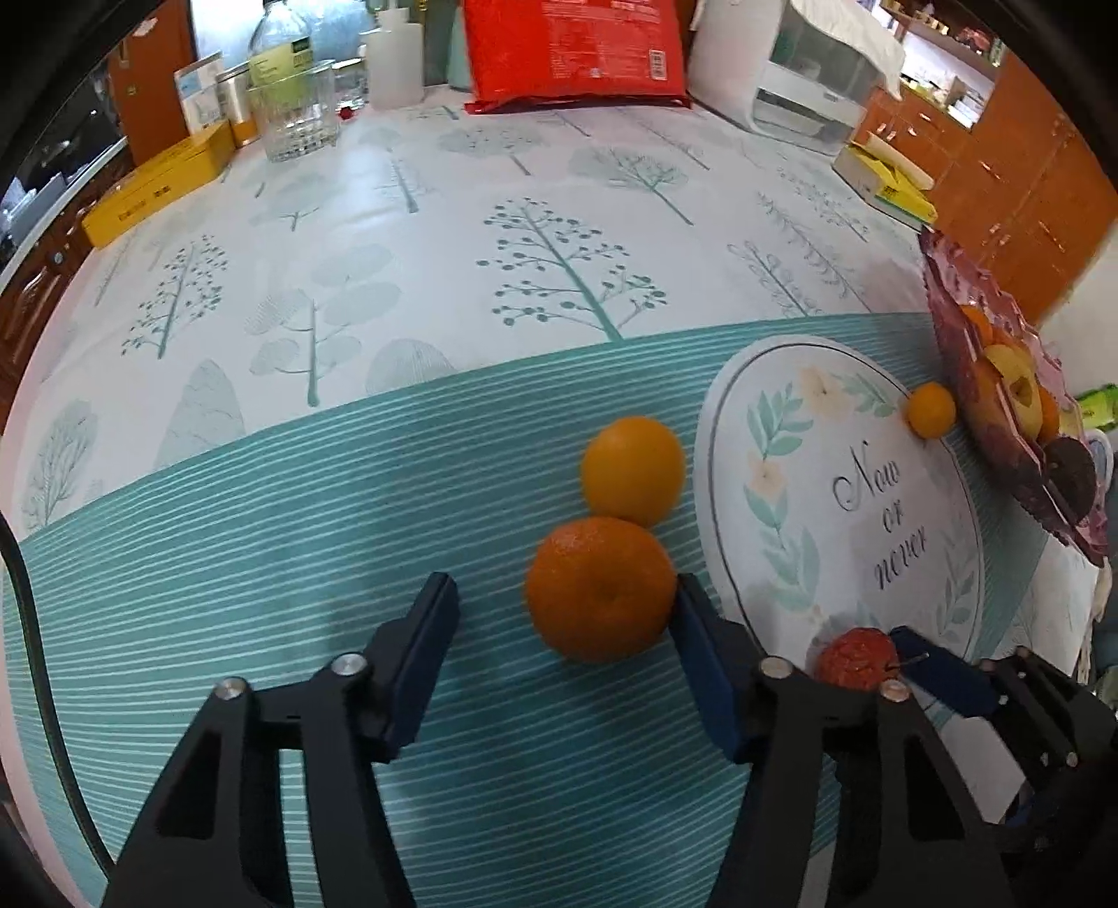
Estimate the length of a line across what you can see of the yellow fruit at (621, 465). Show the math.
True size: about 3.1 cm
Edge pixels: (583, 456), (683, 481)
Size in pixels = sqrt((683 - 583)^2 + (481 - 456)^2) = 103 px
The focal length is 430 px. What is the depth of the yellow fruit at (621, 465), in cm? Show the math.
Depth = focal length * true size / size in pixels = 430 * 3.1 / 103 = 12.9 cm
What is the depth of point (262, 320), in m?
0.16
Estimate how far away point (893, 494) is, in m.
0.16
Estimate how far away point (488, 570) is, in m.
0.13
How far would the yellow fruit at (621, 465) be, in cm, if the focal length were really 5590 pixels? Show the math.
Depth = focal length * true size / size in pixels = 5590 * 3.1 / 103 = 168.2 cm
